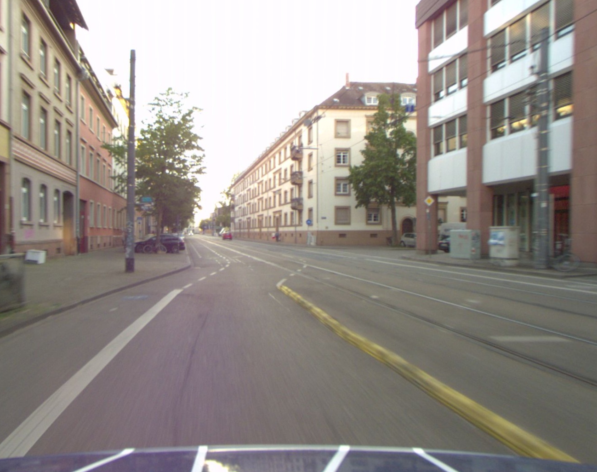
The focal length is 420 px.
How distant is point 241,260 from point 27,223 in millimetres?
11125

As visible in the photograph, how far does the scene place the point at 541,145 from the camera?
18115 millimetres

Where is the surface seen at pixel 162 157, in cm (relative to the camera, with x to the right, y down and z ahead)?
(-1033, -591, 2996)

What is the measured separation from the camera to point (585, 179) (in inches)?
733

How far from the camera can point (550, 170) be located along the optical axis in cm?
1815

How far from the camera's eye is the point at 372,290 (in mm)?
12016

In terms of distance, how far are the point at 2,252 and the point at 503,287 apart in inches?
644

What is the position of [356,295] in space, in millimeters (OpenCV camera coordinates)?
(1263, 1468, 10880)

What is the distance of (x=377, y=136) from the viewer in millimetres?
44201

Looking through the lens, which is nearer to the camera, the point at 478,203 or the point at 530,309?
the point at 530,309

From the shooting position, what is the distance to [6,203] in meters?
13.1

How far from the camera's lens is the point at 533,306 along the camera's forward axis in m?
10.3

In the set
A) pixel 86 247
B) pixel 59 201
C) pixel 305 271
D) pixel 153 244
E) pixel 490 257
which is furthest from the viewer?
pixel 153 244

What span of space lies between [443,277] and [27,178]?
53.4 ft

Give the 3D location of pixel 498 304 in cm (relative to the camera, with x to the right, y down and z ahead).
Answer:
(421, 151, 1055)

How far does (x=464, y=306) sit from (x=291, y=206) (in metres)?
49.8

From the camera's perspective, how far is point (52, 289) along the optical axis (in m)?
9.90

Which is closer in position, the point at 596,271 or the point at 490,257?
the point at 596,271

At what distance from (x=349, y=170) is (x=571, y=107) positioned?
2779 cm

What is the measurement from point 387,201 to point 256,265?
25879mm

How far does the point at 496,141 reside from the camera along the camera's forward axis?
23513mm

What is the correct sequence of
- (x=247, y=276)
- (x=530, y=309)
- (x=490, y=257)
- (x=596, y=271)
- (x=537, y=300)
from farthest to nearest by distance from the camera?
(x=490, y=257)
(x=596, y=271)
(x=247, y=276)
(x=537, y=300)
(x=530, y=309)

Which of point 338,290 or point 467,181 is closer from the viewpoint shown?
point 338,290
